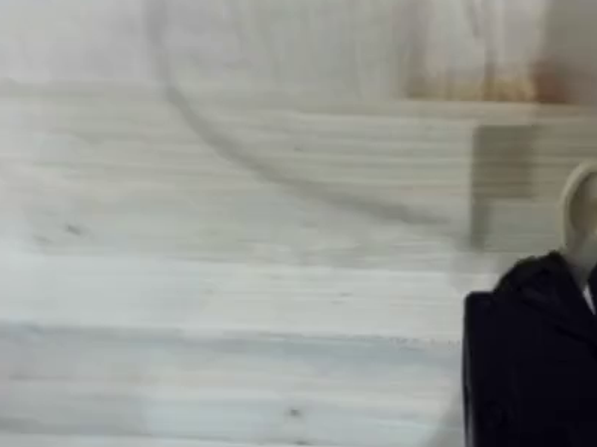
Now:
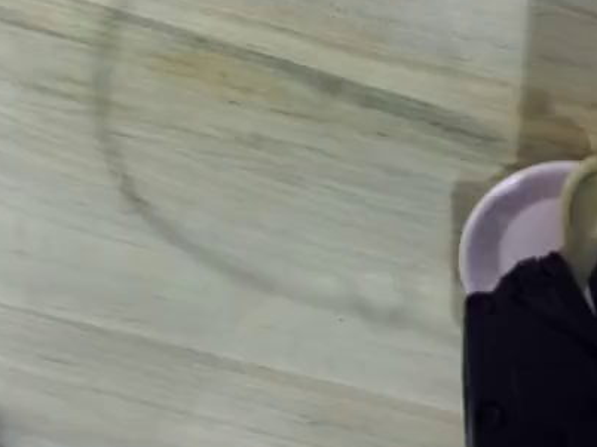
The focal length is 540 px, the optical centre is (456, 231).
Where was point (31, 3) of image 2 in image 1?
out of view
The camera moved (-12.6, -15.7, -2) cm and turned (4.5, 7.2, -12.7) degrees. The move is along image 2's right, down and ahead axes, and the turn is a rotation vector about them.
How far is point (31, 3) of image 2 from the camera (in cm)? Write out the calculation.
In image 1: out of view, so can't triangulate
Depth ≈ 19.0 cm
